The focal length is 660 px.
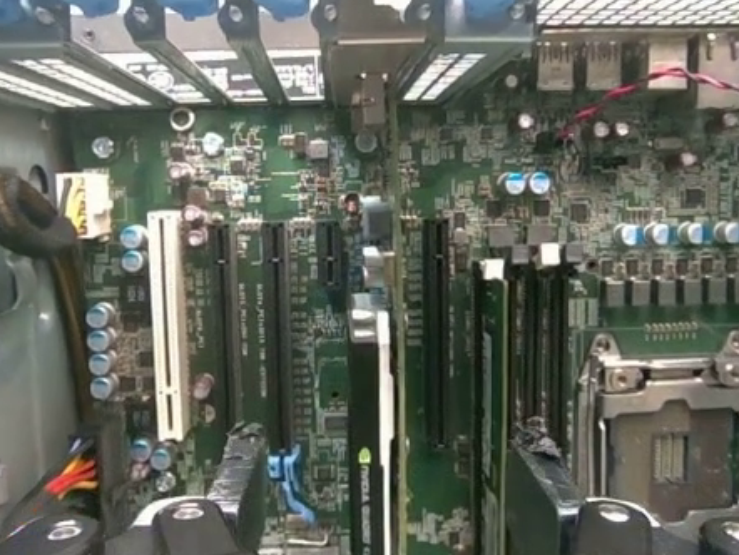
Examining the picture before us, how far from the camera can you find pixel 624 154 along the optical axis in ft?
0.841

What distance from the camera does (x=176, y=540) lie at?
0.095m

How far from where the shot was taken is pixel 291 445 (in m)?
0.261

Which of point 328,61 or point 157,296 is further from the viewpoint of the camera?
point 157,296

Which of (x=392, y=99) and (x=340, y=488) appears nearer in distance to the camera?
(x=392, y=99)

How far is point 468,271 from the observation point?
0.259m

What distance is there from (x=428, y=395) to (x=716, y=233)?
13.0 cm

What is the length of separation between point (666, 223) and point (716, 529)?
0.605ft

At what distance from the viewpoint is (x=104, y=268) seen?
0.822 feet

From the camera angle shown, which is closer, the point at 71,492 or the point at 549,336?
the point at 71,492

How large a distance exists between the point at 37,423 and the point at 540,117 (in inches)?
8.49

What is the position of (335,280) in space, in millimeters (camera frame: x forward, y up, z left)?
(253, -1, 13)

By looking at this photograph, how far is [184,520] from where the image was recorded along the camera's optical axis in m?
0.101

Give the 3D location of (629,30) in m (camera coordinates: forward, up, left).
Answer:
(0.217, 0.083, -0.087)

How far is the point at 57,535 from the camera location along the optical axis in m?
0.095

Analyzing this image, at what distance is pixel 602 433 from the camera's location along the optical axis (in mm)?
266

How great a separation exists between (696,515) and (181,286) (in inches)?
8.91
